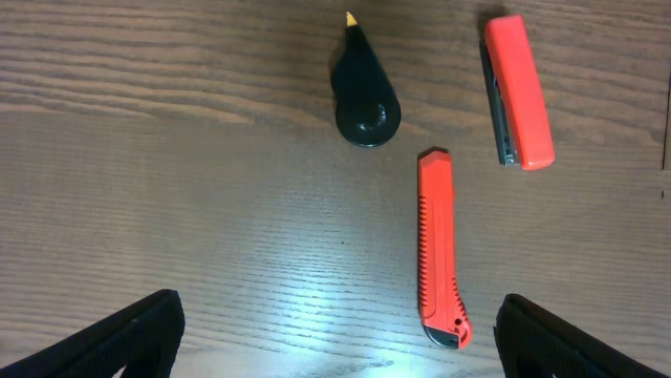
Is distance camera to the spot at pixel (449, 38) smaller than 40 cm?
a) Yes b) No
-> a) Yes
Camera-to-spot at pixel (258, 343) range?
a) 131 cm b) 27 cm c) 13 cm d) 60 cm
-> b) 27 cm
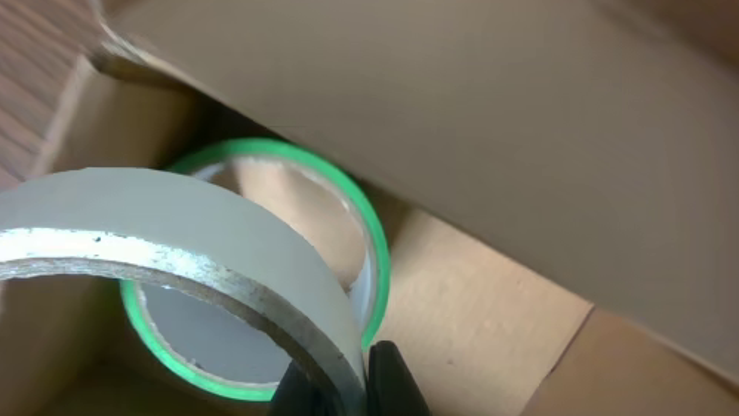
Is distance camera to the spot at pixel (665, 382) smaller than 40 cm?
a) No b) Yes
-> b) Yes
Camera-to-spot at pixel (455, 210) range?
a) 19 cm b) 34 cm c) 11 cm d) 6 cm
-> c) 11 cm
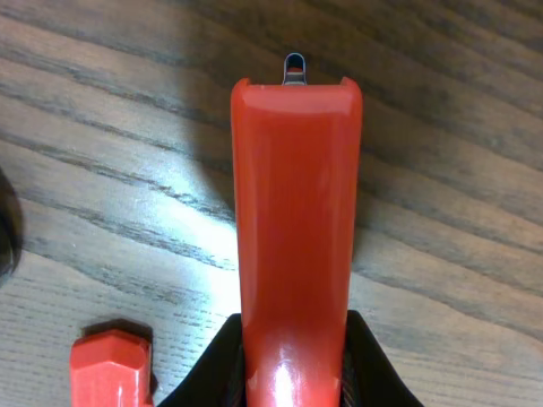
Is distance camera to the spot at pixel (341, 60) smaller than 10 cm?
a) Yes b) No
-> a) Yes
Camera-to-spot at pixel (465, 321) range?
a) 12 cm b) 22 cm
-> a) 12 cm
